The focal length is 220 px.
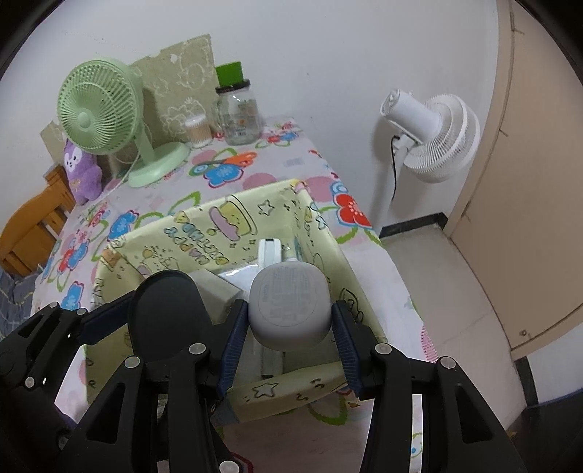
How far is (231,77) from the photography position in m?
0.33

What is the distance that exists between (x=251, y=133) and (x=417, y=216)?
1.03 meters

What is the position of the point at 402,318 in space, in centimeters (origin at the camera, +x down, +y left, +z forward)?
(6.9, -11.0, 19.4)

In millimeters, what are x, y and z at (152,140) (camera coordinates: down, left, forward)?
(-301, 380, 481)

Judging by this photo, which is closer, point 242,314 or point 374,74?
point 242,314

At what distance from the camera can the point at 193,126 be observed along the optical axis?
1.412ft

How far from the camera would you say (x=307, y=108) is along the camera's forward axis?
53.6 cm

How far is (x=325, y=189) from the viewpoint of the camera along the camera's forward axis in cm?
32.0

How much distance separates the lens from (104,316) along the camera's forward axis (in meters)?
0.10

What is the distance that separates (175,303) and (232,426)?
128 mm

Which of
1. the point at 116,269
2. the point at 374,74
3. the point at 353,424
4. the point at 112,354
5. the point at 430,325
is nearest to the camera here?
the point at 112,354

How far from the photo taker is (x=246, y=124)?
404 mm

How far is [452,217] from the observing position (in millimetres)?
1010

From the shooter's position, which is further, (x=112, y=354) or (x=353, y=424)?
(x=353, y=424)

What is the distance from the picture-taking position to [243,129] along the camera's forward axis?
16.07 inches

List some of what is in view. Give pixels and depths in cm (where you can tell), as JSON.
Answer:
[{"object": "white fan", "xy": [434, 140], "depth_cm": 44.5}, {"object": "purple plush toy", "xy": [81, 171]}, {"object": "grey block", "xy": [215, 287], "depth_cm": 18.8}, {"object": "green fan", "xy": [98, 109]}, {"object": "white rounded case", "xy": [290, 307], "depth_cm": 10.9}, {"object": "glass jar", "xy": [239, 113]}]

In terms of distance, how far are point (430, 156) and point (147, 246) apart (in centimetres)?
60.8

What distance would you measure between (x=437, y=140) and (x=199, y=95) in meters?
0.61
